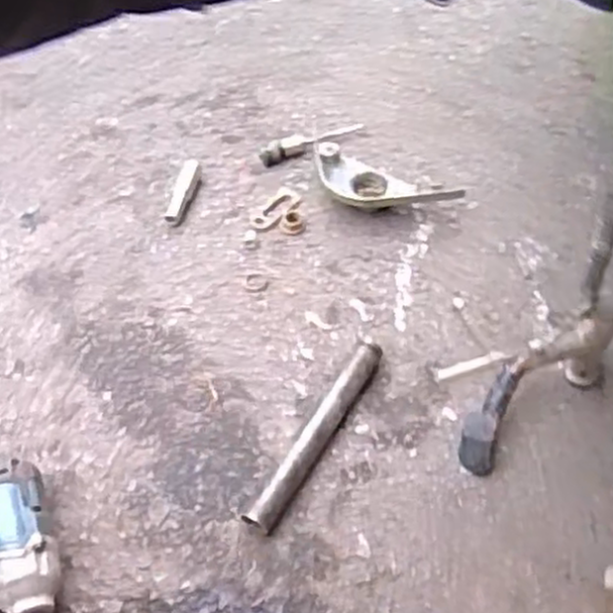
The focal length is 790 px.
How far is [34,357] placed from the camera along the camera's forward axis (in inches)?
29.76

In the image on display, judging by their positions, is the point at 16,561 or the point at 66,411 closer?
the point at 16,561

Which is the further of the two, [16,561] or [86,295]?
[86,295]

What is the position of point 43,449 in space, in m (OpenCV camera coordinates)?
(-0.235, 0.127, 0.697)

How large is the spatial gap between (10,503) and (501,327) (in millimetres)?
457

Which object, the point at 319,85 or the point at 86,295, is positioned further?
the point at 319,85

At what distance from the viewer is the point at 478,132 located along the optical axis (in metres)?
0.90

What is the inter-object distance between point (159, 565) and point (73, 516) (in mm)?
89

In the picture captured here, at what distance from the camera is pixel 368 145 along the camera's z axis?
0.91 meters

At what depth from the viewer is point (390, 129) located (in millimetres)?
920

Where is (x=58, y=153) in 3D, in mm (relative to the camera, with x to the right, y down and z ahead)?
(-286, -176, 918)

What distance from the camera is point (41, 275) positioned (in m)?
0.81

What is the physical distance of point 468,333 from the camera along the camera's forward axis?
74.6 cm

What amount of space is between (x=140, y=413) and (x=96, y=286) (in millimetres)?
157

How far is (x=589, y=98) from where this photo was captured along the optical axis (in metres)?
0.93

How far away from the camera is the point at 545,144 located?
88.5 cm

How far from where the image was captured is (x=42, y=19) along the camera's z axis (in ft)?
0.66

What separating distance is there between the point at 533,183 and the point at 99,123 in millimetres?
502

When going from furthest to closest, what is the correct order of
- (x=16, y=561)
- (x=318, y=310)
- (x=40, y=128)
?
(x=40, y=128) > (x=318, y=310) > (x=16, y=561)

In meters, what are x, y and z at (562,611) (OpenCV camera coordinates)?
(0.195, 0.232, 0.596)

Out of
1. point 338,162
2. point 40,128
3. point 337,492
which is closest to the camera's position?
point 337,492

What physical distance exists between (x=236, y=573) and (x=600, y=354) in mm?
365

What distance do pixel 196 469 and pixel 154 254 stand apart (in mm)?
249
